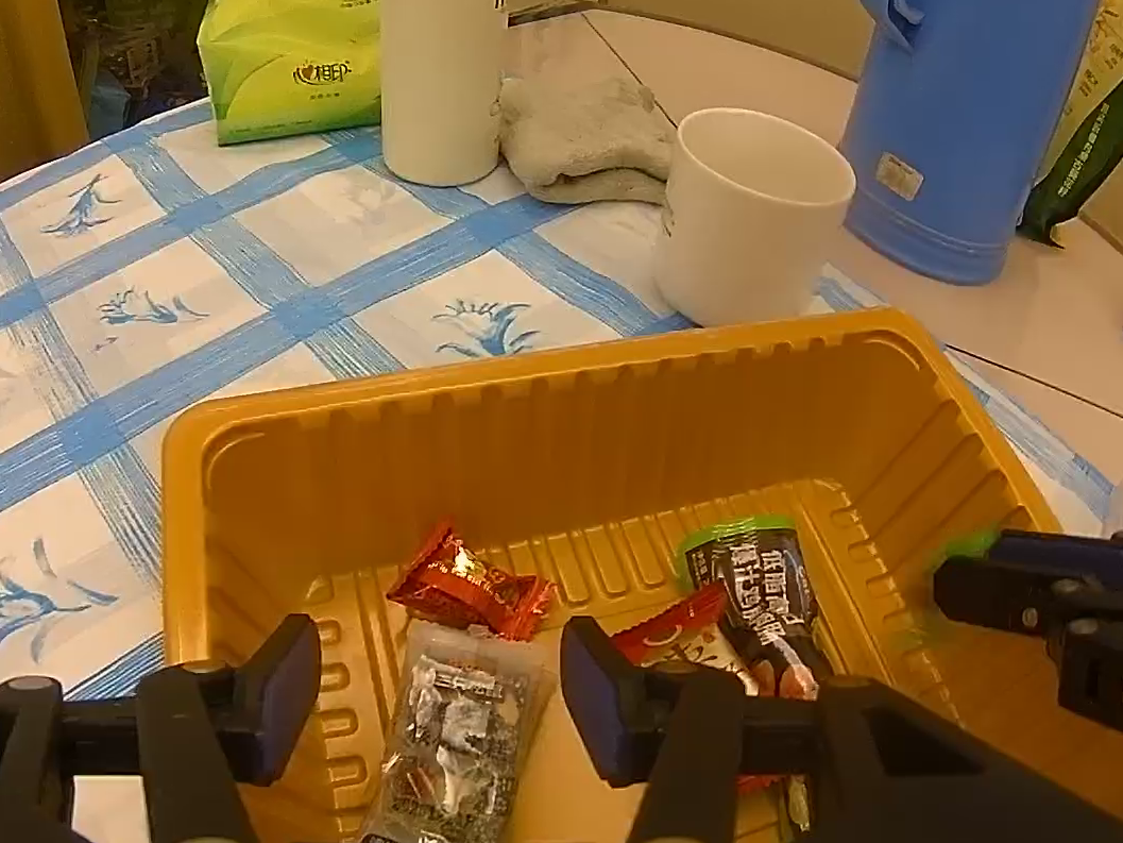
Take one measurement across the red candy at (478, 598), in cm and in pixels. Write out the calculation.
Physical size ≈ 4.7 cm
Edge pixels: (411, 562), (539, 630)
Apparent size = √((539 - 411)² + (630 - 562)²) = 145 px
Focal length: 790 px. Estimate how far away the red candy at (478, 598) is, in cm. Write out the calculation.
Distance from the camera = focal length · physical size / apparent size = 790 · 4.7 / 145 = 25.6 cm
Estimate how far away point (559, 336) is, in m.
0.35
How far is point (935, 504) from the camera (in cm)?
25.1
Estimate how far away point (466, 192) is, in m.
0.43
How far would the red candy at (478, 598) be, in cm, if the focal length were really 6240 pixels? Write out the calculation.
Distance from the camera = focal length · physical size / apparent size = 6240 · 4.7 / 145 = 202.3 cm
